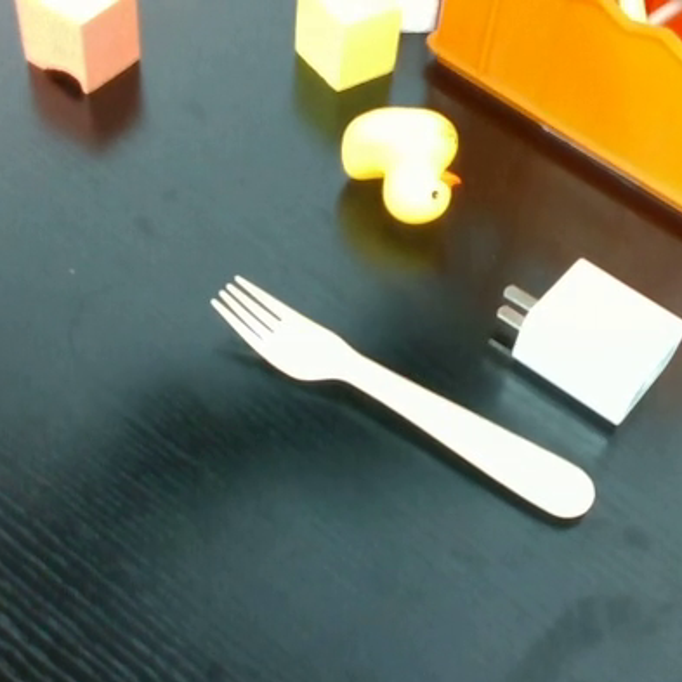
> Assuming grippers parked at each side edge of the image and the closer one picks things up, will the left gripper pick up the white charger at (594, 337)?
No
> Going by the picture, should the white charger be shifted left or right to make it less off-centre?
Left
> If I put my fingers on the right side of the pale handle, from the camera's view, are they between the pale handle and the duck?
No
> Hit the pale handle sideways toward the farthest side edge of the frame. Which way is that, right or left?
Left
